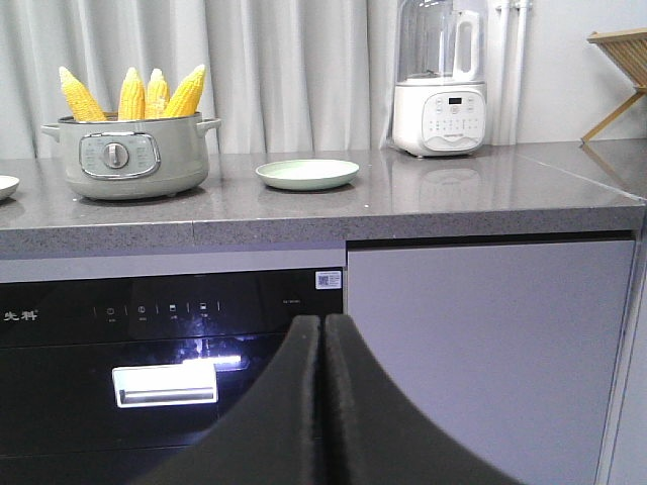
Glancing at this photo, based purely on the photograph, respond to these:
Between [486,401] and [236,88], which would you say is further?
[236,88]

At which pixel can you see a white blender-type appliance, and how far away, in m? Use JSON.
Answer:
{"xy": [442, 81], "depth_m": 1.137}

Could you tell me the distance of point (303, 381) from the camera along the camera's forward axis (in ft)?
0.283

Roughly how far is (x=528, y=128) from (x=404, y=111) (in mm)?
406

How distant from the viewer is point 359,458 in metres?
0.064

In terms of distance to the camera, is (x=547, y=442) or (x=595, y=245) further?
(x=547, y=442)

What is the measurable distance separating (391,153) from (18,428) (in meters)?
0.964

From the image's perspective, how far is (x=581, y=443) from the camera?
3.001ft

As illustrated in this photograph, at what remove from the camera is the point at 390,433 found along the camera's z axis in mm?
71

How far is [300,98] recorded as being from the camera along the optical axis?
1289mm

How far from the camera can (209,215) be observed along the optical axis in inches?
29.99

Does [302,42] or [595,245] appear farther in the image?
[302,42]

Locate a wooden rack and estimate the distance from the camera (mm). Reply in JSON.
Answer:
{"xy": [617, 60], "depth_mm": 1235}

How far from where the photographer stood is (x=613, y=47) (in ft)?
3.962

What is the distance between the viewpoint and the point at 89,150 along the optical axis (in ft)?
2.588

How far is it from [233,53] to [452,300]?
85.0 centimetres

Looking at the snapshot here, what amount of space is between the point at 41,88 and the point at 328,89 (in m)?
0.713

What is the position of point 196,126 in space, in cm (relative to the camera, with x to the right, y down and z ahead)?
(-22.0, -17.5, 87.0)

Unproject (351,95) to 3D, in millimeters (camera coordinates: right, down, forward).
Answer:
(72, -342, 1297)
